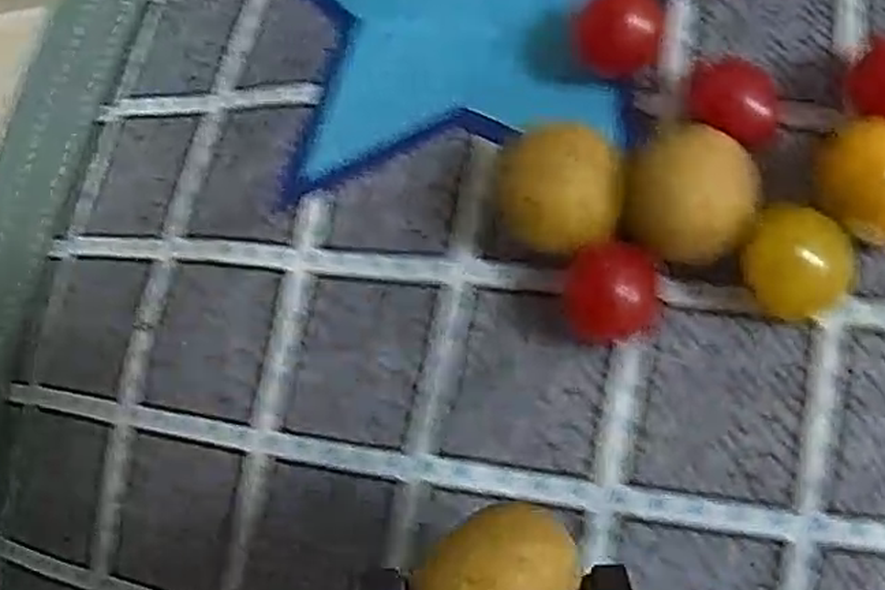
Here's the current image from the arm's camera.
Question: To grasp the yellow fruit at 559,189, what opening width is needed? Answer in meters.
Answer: The yellow fruit at 559,189 has a width of 0.025 metres.

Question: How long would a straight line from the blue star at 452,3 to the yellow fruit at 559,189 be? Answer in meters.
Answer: Going straight from the blue star at 452,3 to the yellow fruit at 559,189 covers 0.074 metres.

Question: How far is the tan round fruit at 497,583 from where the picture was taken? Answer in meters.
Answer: The distance from the camera to the tan round fruit at 497,583 is 0.110 metres.

